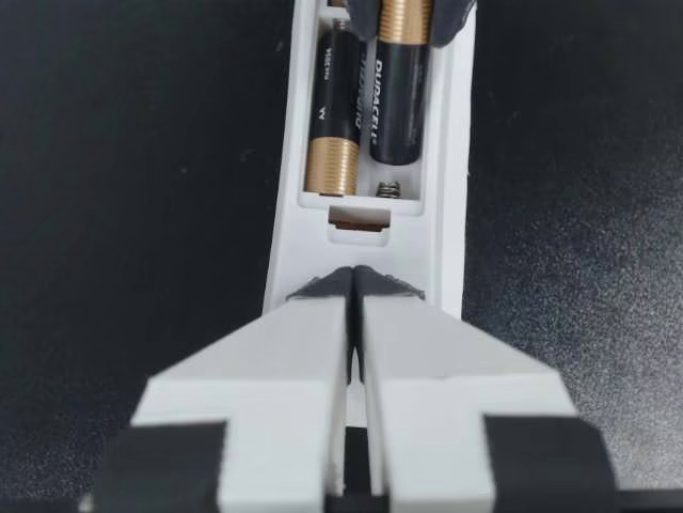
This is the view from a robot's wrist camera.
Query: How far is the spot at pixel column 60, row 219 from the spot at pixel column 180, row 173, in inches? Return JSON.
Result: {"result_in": 1.6}
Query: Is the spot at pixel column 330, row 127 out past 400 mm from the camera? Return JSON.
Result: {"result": false}
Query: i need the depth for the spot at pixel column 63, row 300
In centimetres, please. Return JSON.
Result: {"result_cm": 21.3}
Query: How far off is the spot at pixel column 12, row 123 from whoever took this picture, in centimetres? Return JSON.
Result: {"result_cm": 22.3}
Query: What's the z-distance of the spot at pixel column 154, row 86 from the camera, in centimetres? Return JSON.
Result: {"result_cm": 22.6}
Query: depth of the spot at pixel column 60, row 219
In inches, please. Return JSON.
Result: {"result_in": 8.6}
